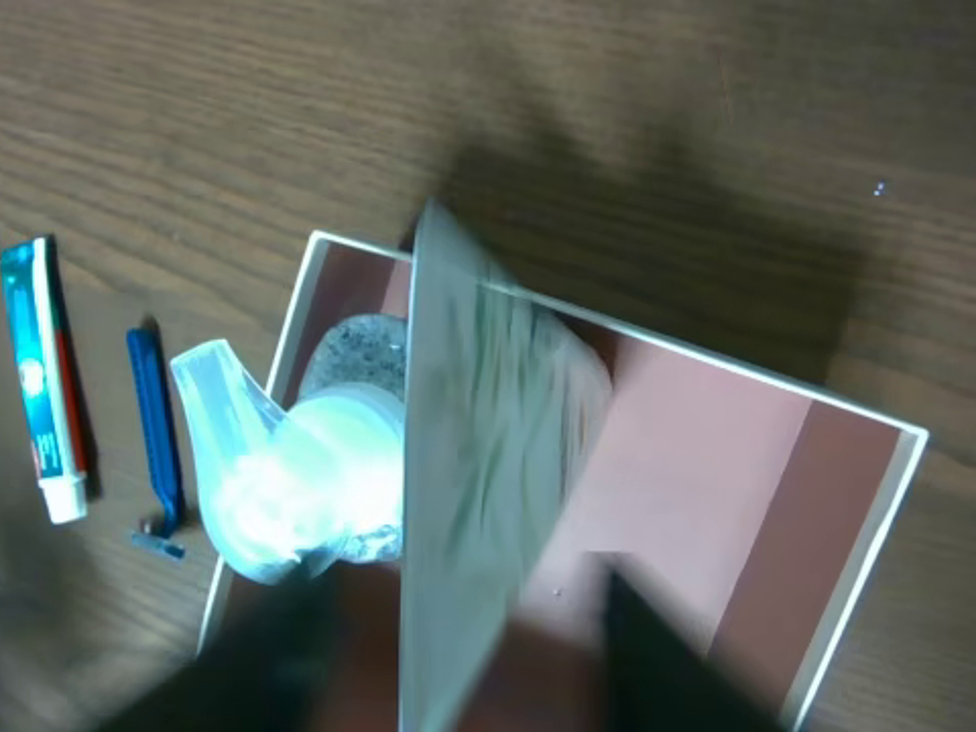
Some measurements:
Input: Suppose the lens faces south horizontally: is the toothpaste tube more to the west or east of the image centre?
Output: East
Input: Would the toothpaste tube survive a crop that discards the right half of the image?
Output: Yes
